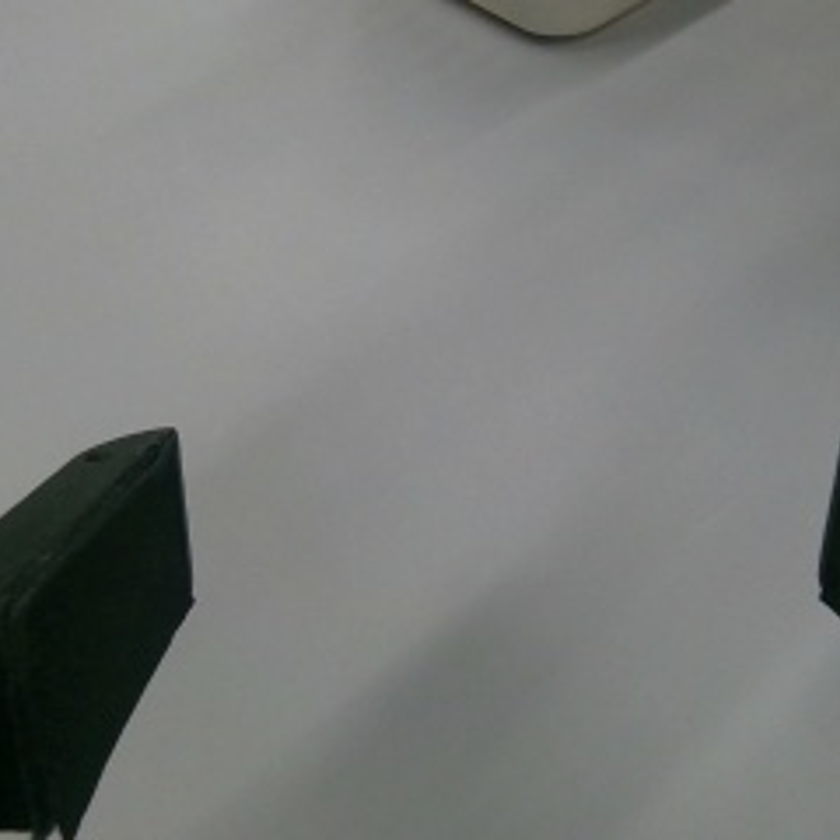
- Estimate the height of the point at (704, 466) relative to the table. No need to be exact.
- 0 millimetres
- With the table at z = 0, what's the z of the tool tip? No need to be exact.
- 50 millimetres
